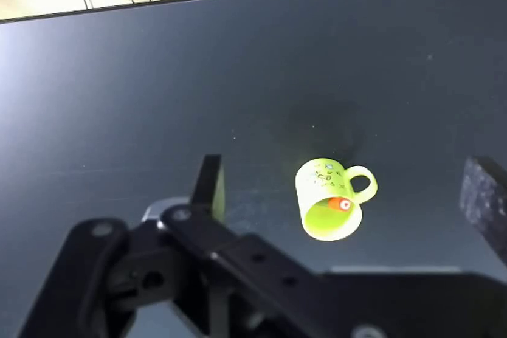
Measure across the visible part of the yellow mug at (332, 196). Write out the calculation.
True span: about 11.9 cm
Opposite edges: (322, 240), (340, 164)
Apparent span = sqrt((340 - 322)^2 + (240 - 164)^2) = 78 px
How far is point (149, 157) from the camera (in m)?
0.692
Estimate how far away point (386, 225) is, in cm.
78.6
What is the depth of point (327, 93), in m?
0.655
